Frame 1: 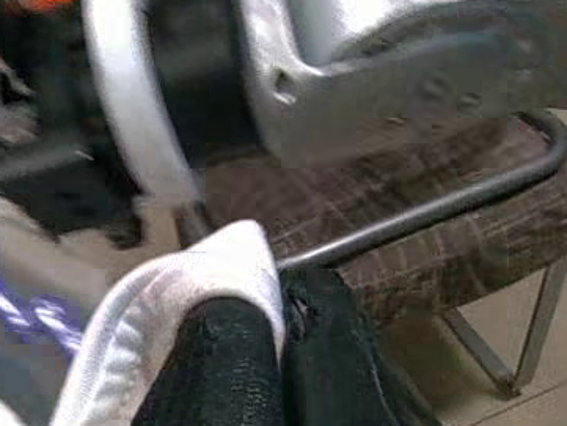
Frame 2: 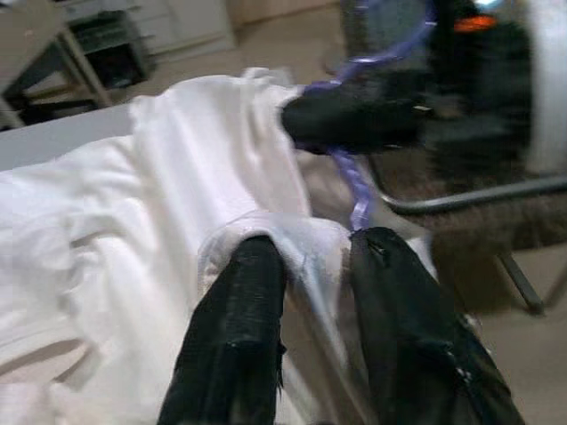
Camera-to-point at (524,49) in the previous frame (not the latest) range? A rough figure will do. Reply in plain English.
The point at (524,49) in the previous frame (not the latest) has a depth from the camera of 151 mm.

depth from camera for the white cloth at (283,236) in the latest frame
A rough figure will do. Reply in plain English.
The distance between the lens and the white cloth at (283,236) in the latest frame is 86 mm.

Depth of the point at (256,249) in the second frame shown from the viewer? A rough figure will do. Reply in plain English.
The camera sees the point at (256,249) in the second frame shown at a depth of 78 mm.

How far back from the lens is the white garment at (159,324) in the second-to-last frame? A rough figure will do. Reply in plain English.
The depth at the white garment at (159,324) in the second-to-last frame is 86 mm.

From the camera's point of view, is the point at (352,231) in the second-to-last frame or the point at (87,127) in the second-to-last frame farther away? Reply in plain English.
Of the pair the point at (87,127) in the second-to-last frame and the point at (352,231) in the second-to-last frame, the one farther out is the point at (352,231) in the second-to-last frame.

